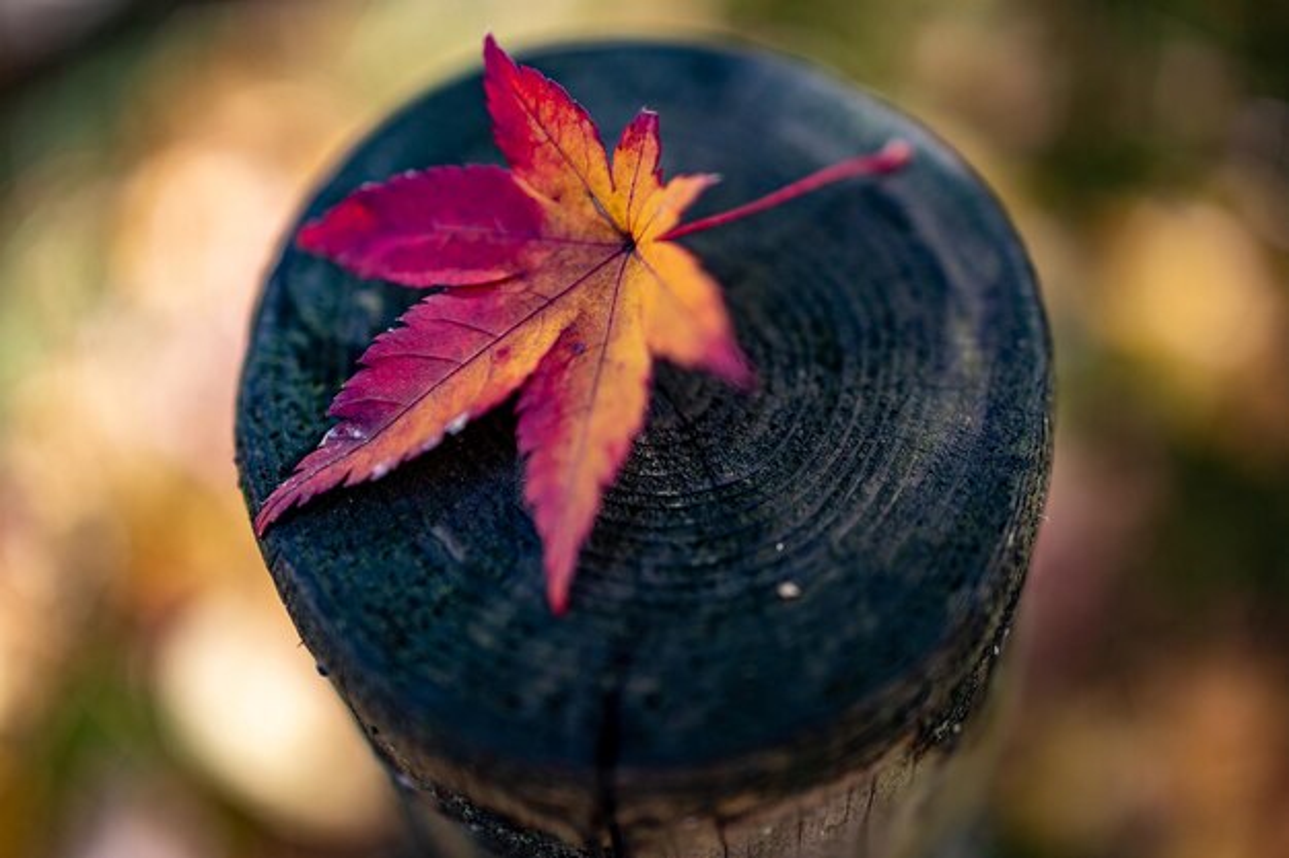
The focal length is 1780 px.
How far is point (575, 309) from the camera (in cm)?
20.1
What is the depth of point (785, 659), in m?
0.189
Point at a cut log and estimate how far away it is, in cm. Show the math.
Position in the image: (719, 513)
Edge pixels: (423, 797), (979, 180)
Span in pixels = √((979 − 423)² + (797 − 180)²) = 831 px
Physical span ≈ 9.3 cm
Distance = focal length × physical span / span in pixels = 1780 × 9.3 / 831 = 19.9 cm
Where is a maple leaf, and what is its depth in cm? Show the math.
Position in the image: (528, 303)
Edge pixels: (262, 531), (898, 143)
Span in pixels = √((898 − 262)² + (531 − 143)²) = 745 px
Physical span ≈ 8.4 cm
Distance = focal length × physical span / span in pixels = 1780 × 8.4 / 745 = 20.1 cm
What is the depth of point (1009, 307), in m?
0.221
